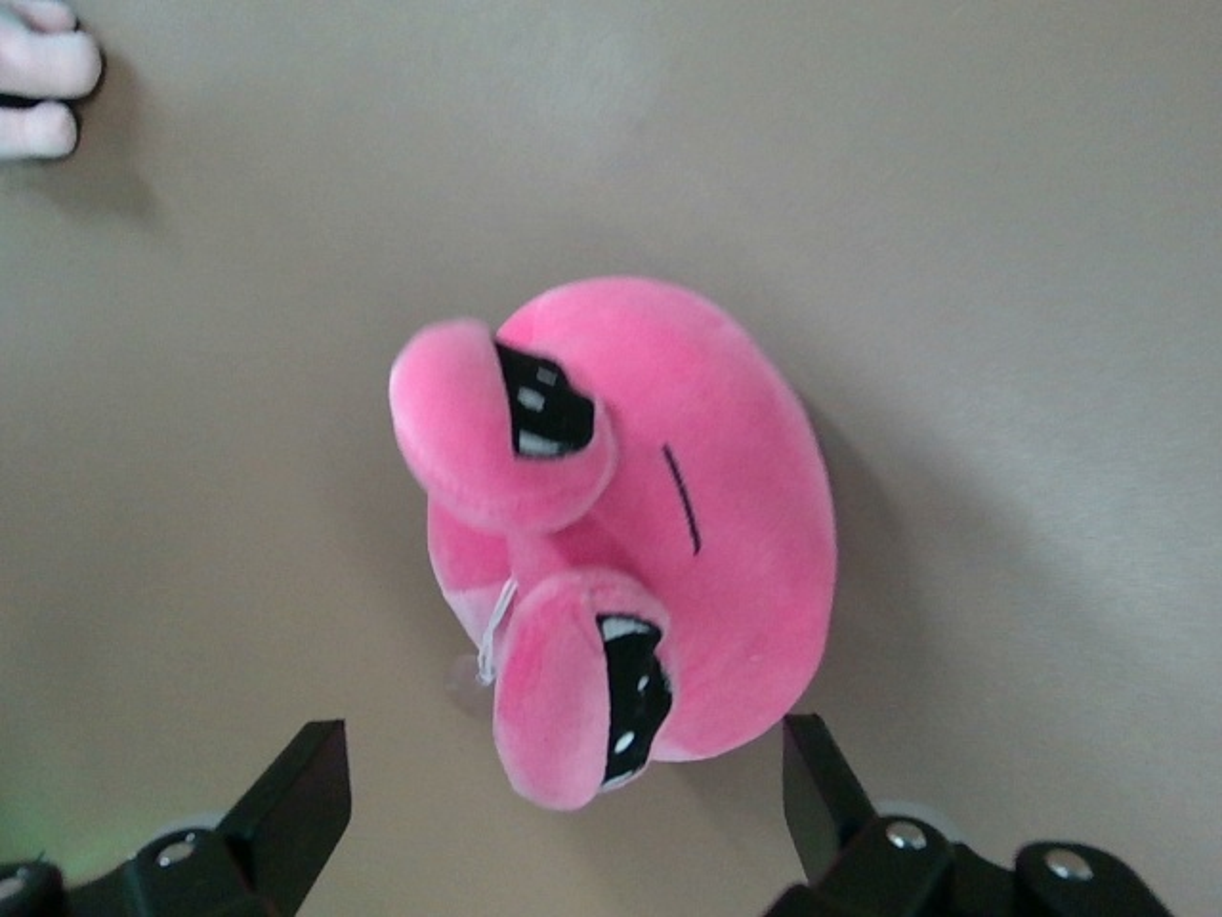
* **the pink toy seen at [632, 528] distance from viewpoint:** 20.5 cm
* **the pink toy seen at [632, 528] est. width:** 14.0 cm
